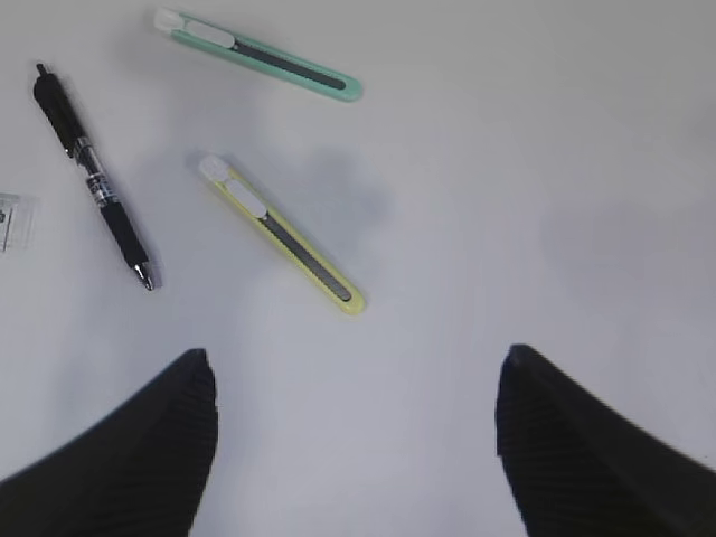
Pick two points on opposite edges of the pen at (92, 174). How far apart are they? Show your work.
Real size ≈ 13.9 cm
Edge pixels: (39, 75), (153, 288)
Size in pixels = √((153 − 39)² + (288 − 75)²) = 242 px
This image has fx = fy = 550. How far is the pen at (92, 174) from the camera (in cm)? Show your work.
Distance = focal length × real size / size in pixels = 550 × 13.9 / 242 = 31.6 cm
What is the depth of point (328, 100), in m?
0.35
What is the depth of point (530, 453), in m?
0.10
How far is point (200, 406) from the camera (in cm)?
10.5
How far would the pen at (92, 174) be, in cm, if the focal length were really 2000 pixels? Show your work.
Distance = focal length × real size / size in pixels = 2000 × 13.9 / 242 = 114.9 cm
